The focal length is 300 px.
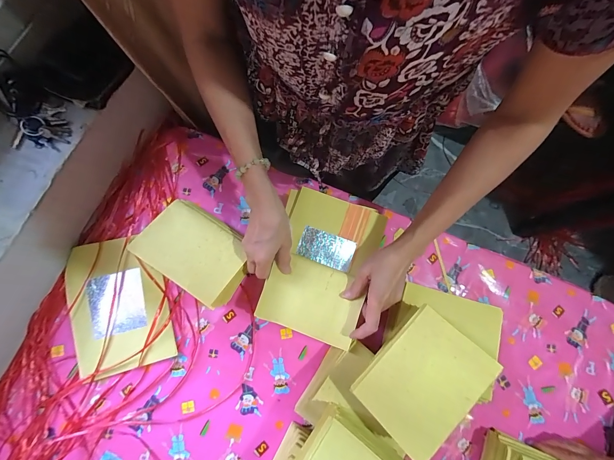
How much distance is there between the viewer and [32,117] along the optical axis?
0.444 meters

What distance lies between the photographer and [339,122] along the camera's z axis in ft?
1.178

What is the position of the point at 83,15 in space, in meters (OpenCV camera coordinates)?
(-0.333, -0.320, 0.443)

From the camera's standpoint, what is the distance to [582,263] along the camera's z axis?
1.363 metres

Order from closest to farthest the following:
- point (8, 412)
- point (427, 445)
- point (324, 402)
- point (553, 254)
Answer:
point (427, 445), point (324, 402), point (8, 412), point (553, 254)

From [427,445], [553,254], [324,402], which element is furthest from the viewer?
[553,254]

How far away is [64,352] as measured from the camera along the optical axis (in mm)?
533

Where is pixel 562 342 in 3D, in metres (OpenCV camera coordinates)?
(0.466, 0.205, 0.544)

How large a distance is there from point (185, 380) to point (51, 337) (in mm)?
251

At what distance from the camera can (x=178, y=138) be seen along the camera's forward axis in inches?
24.28

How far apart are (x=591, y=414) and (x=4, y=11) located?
109.8 centimetres

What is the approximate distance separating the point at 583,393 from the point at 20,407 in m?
0.969

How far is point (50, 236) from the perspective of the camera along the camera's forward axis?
50.1cm

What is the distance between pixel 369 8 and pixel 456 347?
400mm

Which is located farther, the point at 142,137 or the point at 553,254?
the point at 553,254

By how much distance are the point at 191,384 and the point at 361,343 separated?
1.009 ft

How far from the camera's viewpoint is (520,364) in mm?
537

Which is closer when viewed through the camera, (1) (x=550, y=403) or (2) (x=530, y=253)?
(1) (x=550, y=403)

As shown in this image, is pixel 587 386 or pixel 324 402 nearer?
pixel 324 402

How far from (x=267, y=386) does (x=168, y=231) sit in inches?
12.55

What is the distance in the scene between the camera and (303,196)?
520mm

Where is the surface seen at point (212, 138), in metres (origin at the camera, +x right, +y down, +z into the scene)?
(-0.200, -0.195, 0.633)

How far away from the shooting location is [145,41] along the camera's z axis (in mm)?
451
